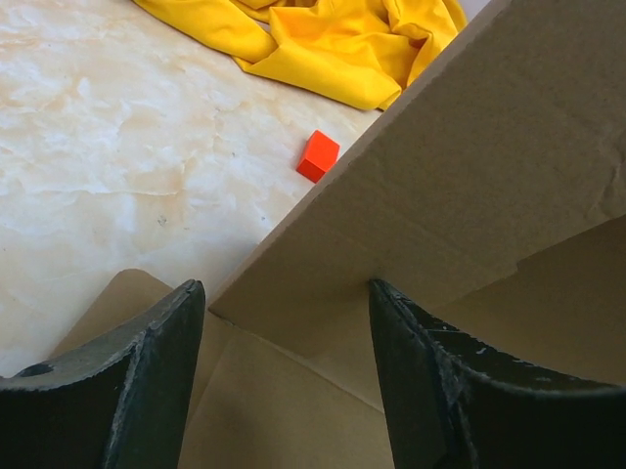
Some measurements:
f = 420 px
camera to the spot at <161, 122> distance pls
26.1 centimetres
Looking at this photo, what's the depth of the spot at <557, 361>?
18.6 centimetres
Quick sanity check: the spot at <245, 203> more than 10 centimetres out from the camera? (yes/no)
yes
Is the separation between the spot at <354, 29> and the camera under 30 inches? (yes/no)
yes
